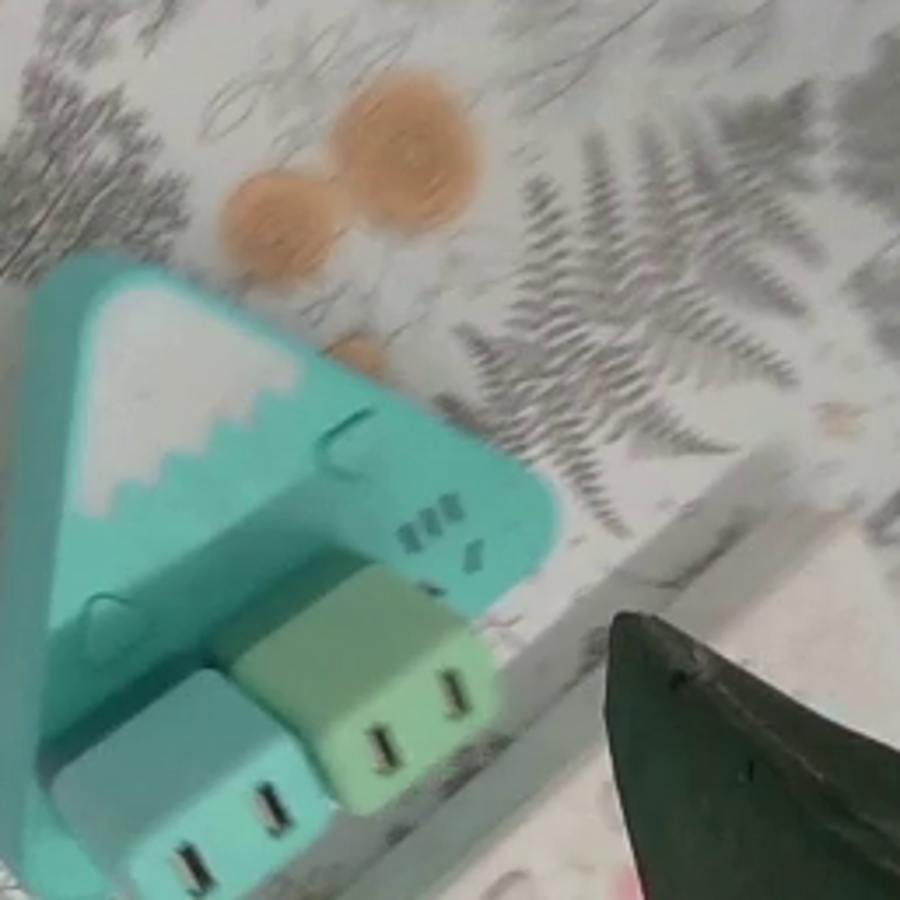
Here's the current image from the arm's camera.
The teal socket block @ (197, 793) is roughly 0.040 metres across.
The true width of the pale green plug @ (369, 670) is 0.039 metres.
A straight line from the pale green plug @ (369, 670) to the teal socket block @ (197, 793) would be 0.041 metres long.
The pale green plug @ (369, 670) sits 0.262 metres from the camera.
